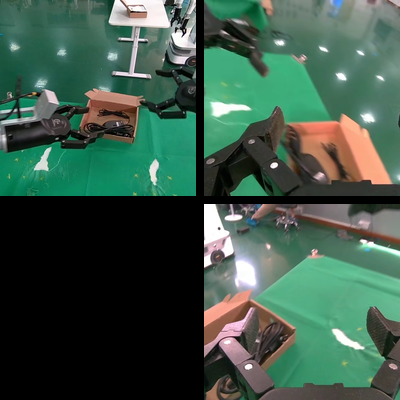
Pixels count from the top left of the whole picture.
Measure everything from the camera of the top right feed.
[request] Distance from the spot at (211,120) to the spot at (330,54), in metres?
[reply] 2.231
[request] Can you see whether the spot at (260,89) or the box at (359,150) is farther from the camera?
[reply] spot at (260,89)
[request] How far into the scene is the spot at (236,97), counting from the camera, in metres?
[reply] 0.654
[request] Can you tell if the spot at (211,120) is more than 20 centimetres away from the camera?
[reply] yes
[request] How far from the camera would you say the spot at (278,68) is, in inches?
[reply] 33.6
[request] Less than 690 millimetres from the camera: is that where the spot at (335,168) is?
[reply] yes
